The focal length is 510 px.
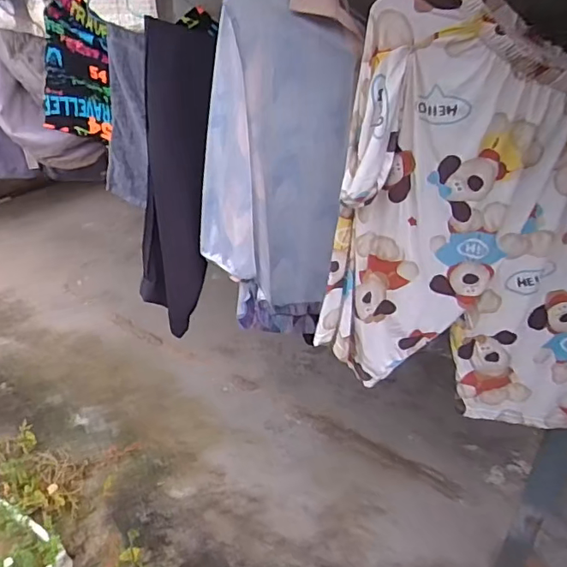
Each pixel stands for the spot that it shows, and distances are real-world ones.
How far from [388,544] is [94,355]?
165.5cm

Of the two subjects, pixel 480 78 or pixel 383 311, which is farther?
pixel 383 311

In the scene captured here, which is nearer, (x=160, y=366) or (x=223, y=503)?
(x=223, y=503)

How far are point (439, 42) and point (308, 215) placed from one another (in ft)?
1.091

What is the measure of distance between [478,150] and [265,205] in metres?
0.316

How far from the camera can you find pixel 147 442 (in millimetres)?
2047

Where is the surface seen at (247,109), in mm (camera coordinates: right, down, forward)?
(-54, -256, 736)

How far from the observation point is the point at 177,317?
1010mm

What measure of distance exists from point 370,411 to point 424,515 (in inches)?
19.20

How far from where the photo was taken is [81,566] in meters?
1.574

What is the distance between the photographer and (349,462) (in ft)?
6.356

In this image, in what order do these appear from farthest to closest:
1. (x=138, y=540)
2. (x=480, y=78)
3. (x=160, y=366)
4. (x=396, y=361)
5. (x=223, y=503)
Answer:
(x=160, y=366), (x=223, y=503), (x=138, y=540), (x=396, y=361), (x=480, y=78)

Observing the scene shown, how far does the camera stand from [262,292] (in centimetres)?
87.9

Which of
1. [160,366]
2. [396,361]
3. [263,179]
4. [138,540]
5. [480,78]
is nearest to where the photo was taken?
[480,78]

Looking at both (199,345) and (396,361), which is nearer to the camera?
(396,361)

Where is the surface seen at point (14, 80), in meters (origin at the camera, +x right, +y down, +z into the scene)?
(-0.601, -0.454, 1.082)

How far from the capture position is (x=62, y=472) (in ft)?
5.954

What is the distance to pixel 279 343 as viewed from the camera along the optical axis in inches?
97.27

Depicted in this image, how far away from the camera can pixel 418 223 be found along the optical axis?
735mm

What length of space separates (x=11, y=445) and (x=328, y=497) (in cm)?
121.4

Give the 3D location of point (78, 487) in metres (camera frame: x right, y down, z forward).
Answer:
(-0.737, 0.730, 1.770)

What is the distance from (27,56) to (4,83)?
78mm

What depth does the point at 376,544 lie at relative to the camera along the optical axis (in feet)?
5.530
